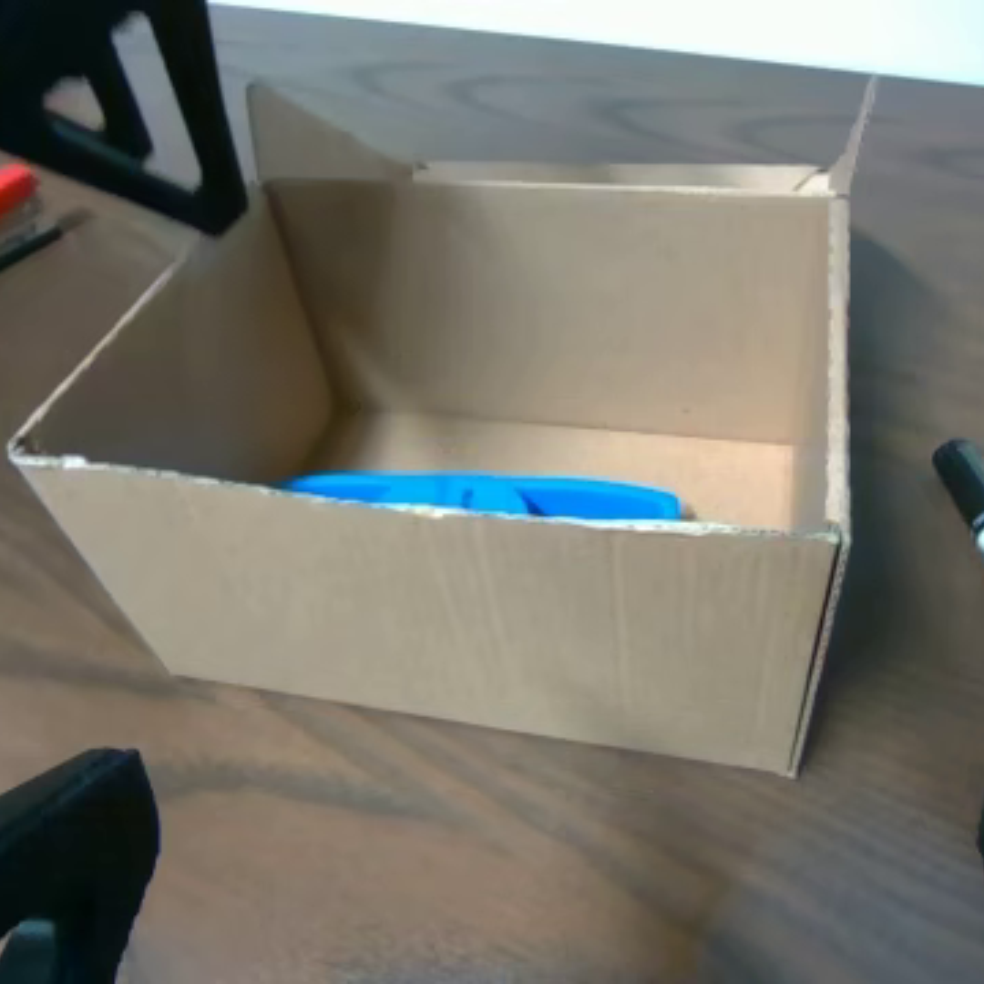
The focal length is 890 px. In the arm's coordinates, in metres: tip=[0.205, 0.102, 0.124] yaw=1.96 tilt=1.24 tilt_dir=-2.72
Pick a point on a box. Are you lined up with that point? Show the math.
Box: at (515, 318)
Where the gripper would land if lowered straight down: below the image
Offset right in the image ≈ -0.024 m
Offset up in the image ≈ 0.217 m
Image right, in the arm's axes = (cos(yaw), sin(yaw)) = (cos(1.96), sin(1.96)) = (-0.379, 0.925)
Image up, in the arm's axes = (-sin(yaw), cos(yaw)) = (-0.925, -0.379)
Move = offset right × image right + offset up × image up = -0.024 × (-0.379, 0.925) + 0.217 × (-0.925, -0.379) = (-0.192, -0.104) m
Goal = tip + move = (0.205, 0.102) + (-0.192, -0.104) = (0.013, -0.002) m
Length of the move = √((-0.192)² + (-0.104)²) = 0.218 m
Lined up (within 0.02 m)? 0.218 ≥ 0.02, so no
